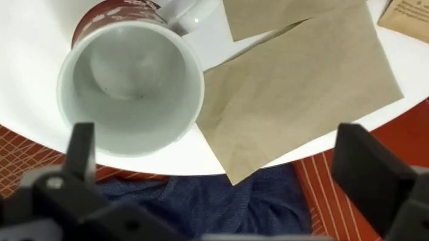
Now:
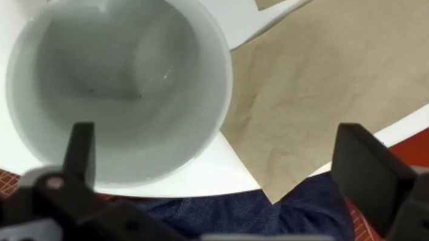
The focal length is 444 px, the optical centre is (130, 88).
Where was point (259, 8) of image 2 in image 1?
[234, 39]
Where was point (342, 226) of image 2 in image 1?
[301, 219]
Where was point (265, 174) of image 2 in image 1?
[229, 162]
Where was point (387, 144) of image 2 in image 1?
[323, 149]
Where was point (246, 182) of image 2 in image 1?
[215, 167]
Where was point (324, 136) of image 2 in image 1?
[277, 138]
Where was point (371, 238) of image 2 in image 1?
[325, 234]
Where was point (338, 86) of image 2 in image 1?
[288, 102]
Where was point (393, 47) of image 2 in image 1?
[330, 77]
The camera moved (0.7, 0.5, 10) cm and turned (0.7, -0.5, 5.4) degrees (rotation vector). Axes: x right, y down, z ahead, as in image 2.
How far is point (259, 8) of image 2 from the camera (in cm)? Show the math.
Match in image 1: (234, 39)
Lens distortion: small
With the camera's turn undone = (234, 39) rotated by (-0.7, 0.5, -5.4) degrees = (233, 35)
Parallax in y = 35 - 8 = 27 px
Pixels from centre = 35 - 88 = -53 px
Depth = (focal length * move down - pixels from centre * move ahead) / parallax = (444 * 0.5 - (-53) * 10) / 27 = (222 - (-530)) / 27 = 752 / 27 = 27.9 cm
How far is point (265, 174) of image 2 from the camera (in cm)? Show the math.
Match in image 1: (229, 162)
Lens distortion: small
With the camera's turn undone = (229, 162) rotated by (-0.7, 0.5, -5.4) degrees = (240, 158)
Parallax in x = 240 - 265 = -25 px
Pixels from centre = 240 - 130 = 110 px
Depth = (focal length * move right - pixels from centre * move ahead) / parallax = (444 * 0.7 - 110 * 10) / (-25) = (310.8 - 1100) / (-25) = -789.2 / (-25) = 31.6 cm
